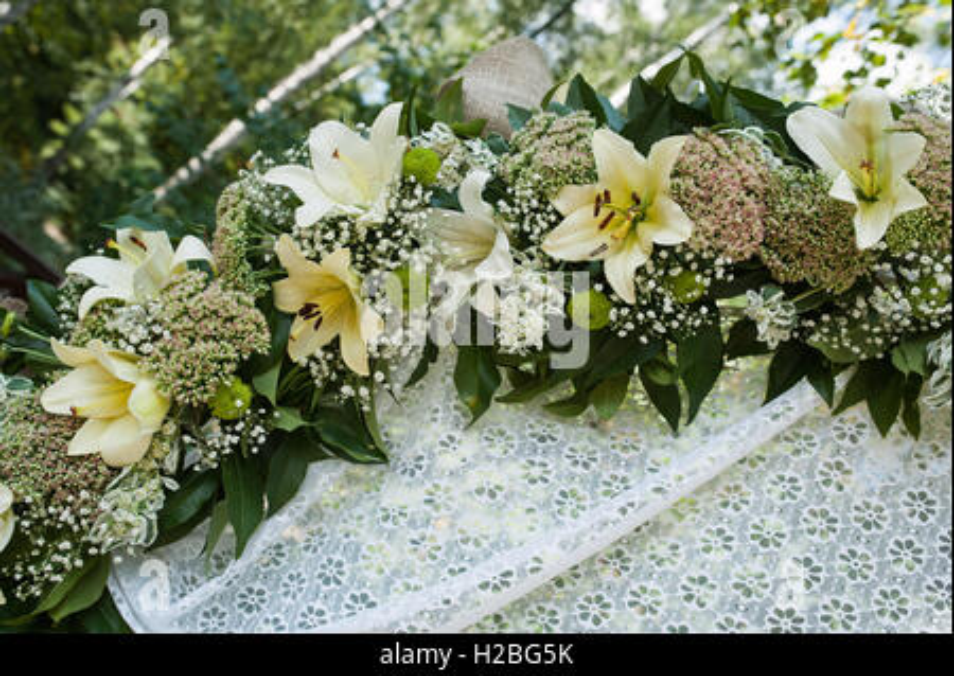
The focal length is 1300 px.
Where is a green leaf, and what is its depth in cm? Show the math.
Location: (242, 499)
Edges: (238, 454), (240, 554)
Size in the image = √((240 - 238)² + (554 - 454)²) = 100 px
True size ≈ 10.1 cm
Depth = focal length · true size / size in the image = 1300 · 10.1 / 100 = 131.3 cm
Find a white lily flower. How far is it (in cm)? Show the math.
Location: (622, 210)
Edges: (594, 259), (670, 136)
Size in the image = √((670 - 594)² + (259 - 136)²) = 145 px
True size ≈ 13.9 cm
Depth = focal length · true size / size in the image = 1300 · 13.9 / 145 = 124.6 cm
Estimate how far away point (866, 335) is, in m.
1.28
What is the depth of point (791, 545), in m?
1.32
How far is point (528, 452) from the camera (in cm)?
136.1
